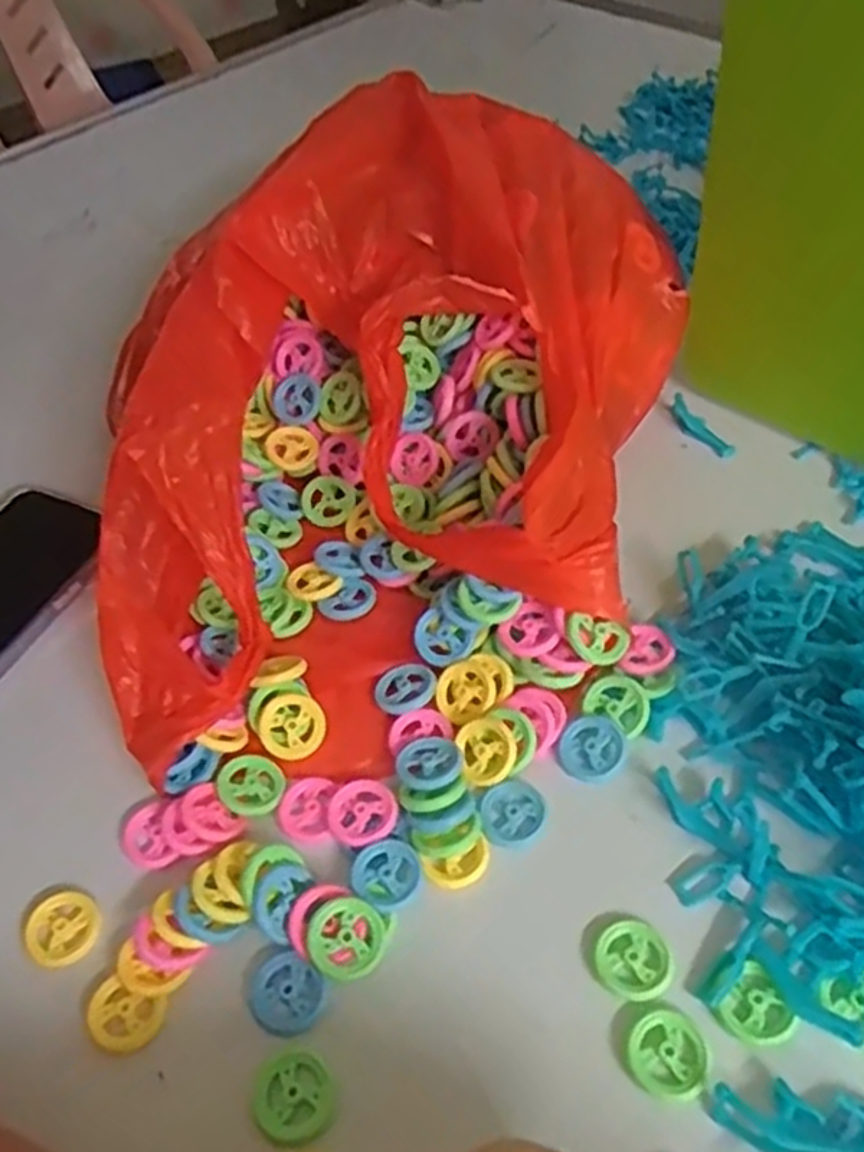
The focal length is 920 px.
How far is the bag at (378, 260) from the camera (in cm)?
46.9
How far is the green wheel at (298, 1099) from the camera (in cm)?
32.7
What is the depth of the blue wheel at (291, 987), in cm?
34.9
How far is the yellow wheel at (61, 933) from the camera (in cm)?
37.3
